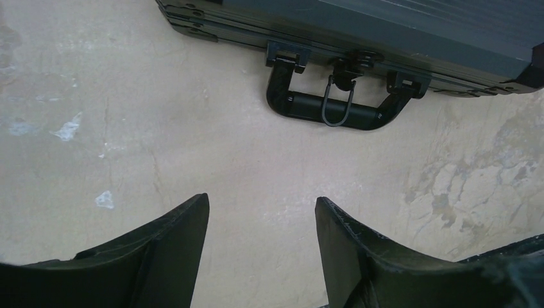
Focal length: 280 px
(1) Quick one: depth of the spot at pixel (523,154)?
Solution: 36.2 centimetres
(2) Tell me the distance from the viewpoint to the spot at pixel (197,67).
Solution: 26.0 centimetres
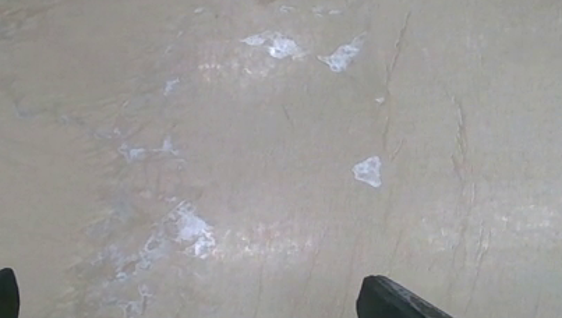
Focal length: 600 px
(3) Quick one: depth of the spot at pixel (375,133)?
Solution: 35.5 centimetres
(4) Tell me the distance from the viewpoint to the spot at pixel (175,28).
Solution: 38.7 centimetres
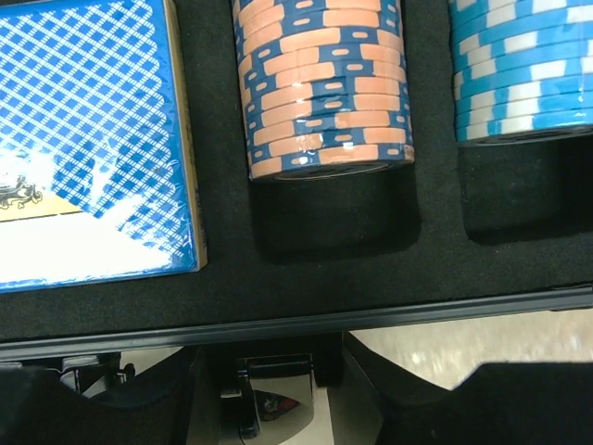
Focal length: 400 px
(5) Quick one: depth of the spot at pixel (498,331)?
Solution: 15.5 centimetres
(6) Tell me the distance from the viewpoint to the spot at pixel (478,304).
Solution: 10.2 centimetres
